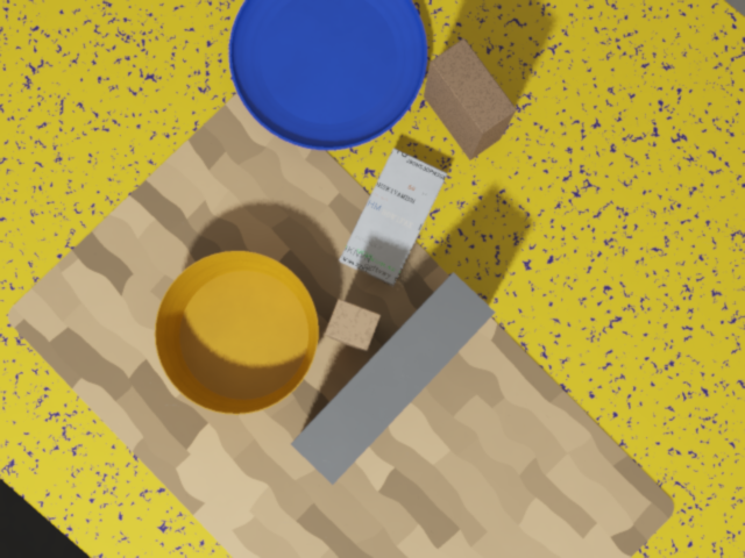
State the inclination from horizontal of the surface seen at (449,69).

0°

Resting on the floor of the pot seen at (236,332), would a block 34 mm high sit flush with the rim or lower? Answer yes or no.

yes

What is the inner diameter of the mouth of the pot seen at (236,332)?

151 mm

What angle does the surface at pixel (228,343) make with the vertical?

90°

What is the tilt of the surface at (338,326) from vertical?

90°

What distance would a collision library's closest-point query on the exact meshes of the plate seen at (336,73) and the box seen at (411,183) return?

18 mm

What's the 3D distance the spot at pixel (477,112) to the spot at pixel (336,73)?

192 mm

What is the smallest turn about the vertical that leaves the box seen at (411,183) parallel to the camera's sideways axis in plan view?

64°

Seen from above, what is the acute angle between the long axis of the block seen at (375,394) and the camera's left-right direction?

46°

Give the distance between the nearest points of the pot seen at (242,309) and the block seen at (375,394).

32 mm

